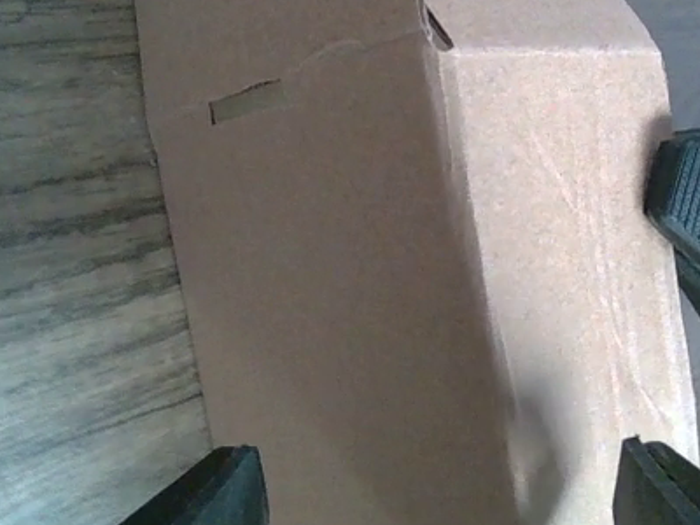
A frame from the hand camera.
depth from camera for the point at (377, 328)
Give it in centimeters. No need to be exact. 11 cm
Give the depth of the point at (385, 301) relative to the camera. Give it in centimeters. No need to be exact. 11 cm
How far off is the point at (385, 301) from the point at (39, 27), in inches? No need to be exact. 4 in
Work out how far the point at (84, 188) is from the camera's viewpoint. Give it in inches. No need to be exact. 6 in
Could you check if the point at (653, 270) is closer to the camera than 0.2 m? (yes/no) yes
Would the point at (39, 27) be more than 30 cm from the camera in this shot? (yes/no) no
